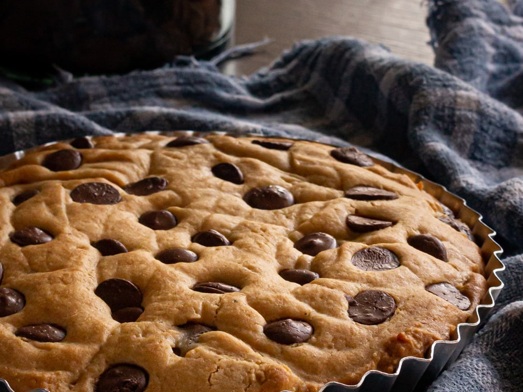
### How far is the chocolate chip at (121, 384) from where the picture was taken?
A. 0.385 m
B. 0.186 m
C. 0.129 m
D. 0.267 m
A

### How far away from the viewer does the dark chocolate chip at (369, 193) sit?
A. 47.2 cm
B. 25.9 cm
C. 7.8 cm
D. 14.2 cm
A

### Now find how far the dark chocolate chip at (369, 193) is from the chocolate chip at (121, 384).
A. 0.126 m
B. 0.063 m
A

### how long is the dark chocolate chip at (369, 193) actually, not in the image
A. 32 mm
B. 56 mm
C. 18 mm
C

